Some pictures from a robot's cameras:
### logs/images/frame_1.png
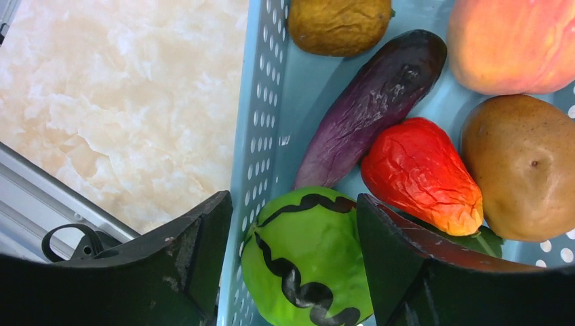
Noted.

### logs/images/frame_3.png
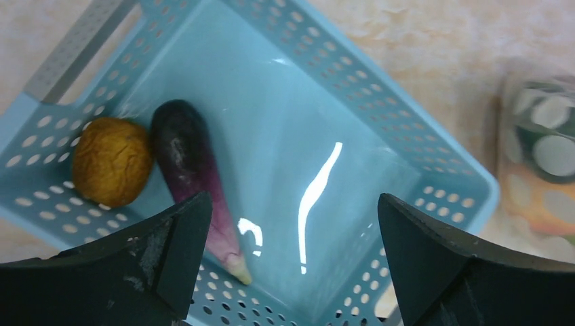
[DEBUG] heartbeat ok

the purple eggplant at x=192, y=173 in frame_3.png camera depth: 0.223m
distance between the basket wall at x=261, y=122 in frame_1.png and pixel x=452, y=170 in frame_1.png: 0.109m
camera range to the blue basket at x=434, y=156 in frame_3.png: 0.245m
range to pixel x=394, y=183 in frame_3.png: 0.298m
